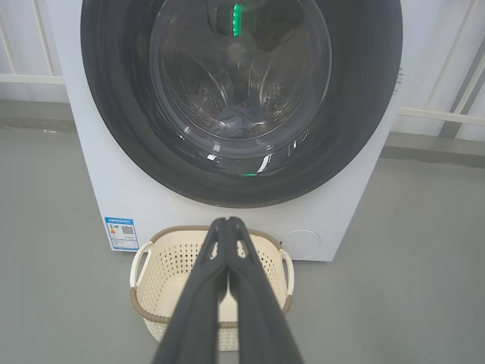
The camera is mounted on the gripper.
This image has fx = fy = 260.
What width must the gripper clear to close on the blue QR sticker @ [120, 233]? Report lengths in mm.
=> 67 mm
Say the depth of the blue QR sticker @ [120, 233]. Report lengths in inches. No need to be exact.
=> 24 in
